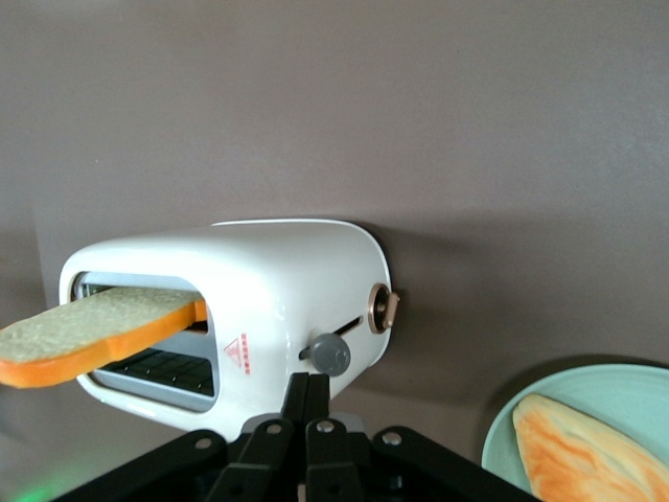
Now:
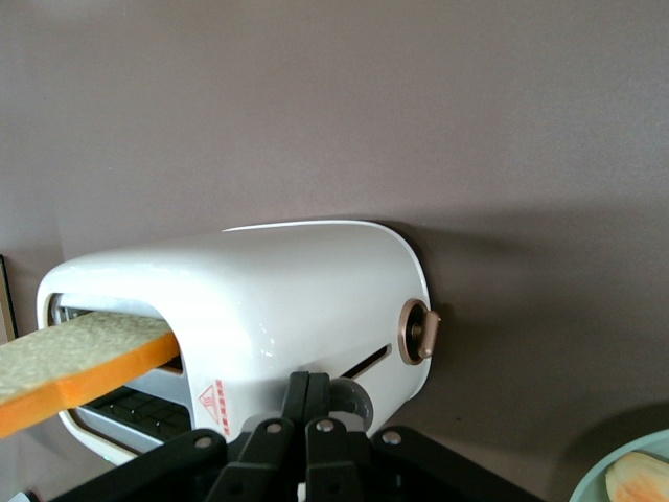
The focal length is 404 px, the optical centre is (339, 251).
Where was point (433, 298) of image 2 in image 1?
[393, 284]
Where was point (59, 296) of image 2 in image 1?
[84, 274]
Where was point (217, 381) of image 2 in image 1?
[243, 334]
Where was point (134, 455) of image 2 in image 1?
[153, 402]
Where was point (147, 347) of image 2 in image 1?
[171, 316]
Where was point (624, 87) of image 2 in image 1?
[535, 133]
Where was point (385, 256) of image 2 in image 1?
[358, 249]
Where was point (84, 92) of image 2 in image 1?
[71, 86]
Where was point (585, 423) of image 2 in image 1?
[502, 378]
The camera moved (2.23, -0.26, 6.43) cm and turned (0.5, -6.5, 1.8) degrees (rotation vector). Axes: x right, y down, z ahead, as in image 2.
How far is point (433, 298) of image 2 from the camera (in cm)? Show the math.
In image 1: (393, 284)
Lens distortion: small
Without the rotation = (393, 284) rotated by (-0.5, 6.5, -1.8) degrees = (442, 286)
Disparity in y = 286 - 298 = -12 px
Pixels from centre = 286 - 251 = 35 px
Depth = (focal length * move down - pixels from centre * move ahead) / disparity = (404 * (-0.26) - 35 * 6.43) / (-12) = (-105.04 - 225.05) / (-12) = -330.09 / (-12) = 27.5 cm
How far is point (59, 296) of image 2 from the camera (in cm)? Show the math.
In image 1: (84, 274)
Lens distortion: small
Without the rotation = (84, 274) rotated by (-0.5, 6.5, -1.8) degrees = (145, 283)
Disparity in x = 145 - 59 = 86 px
Pixels from centre = 145 - 339 = -194 px
Depth = (focal length * move right - pixels from centre * move ahead) / disparity = (404 * 2.23 - (-194) * 6.43) / 86 = (900.92 - (-1247.42)) / 86 = 2148.34 / 86 = 25.0 cm
